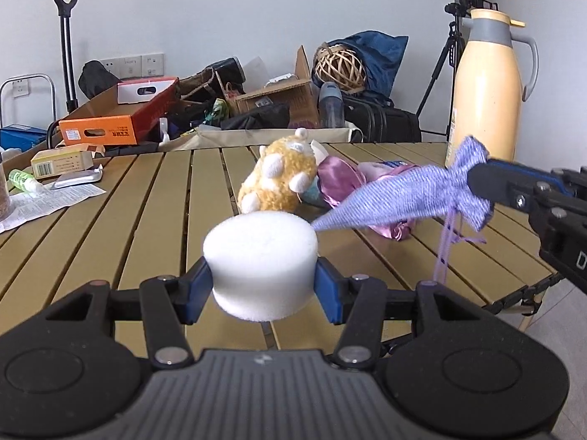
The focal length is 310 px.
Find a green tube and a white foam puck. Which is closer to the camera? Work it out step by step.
Green tube: pixel (26, 180), depth: about 42.1 cm
White foam puck: pixel (261, 257), depth: about 13.7 cm
Depths: 13.7 < 42.1
Closer to the camera: white foam puck
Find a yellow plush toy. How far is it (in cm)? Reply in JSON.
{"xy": [280, 176], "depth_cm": 29.5}
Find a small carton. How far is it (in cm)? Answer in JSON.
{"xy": [62, 161], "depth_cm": 50.4}
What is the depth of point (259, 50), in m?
1.13
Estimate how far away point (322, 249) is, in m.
0.30
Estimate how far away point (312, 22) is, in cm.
113.0
